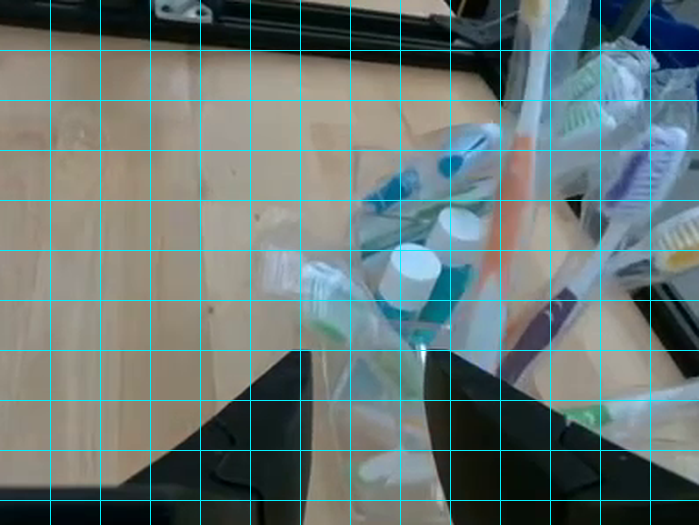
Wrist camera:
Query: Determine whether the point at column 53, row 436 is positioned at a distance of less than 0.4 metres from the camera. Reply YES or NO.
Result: YES
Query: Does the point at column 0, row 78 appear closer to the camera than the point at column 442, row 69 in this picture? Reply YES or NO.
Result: YES
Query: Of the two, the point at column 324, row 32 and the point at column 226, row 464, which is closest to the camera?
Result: Pretty sure it's the point at column 226, row 464.
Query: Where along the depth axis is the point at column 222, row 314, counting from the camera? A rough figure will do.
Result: I'd estimate 0.32 metres.
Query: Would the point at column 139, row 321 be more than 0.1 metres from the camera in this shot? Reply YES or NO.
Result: YES
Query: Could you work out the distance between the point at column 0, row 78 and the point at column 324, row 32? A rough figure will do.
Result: roughly 0.28 metres
